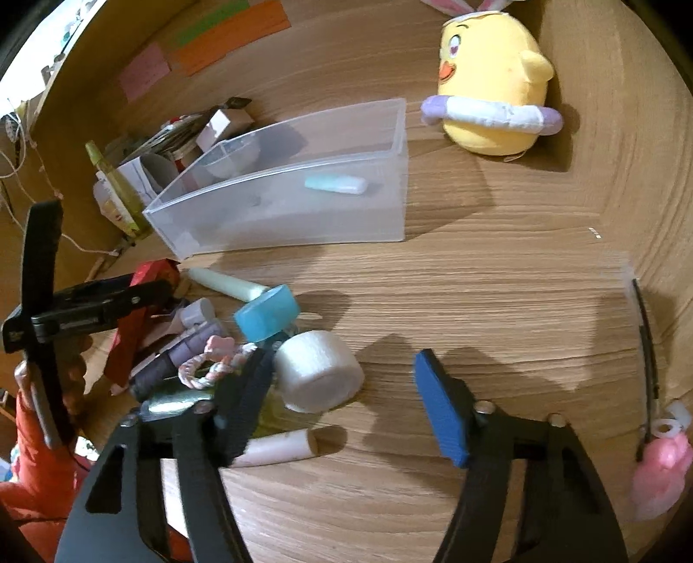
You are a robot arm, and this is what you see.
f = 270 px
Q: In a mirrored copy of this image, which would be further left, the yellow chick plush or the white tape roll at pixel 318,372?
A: the yellow chick plush
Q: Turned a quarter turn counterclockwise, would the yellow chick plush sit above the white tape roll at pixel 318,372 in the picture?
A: yes
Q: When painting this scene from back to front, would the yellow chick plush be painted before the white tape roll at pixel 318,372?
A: yes
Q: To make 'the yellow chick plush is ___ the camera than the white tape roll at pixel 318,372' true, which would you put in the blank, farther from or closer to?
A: farther from
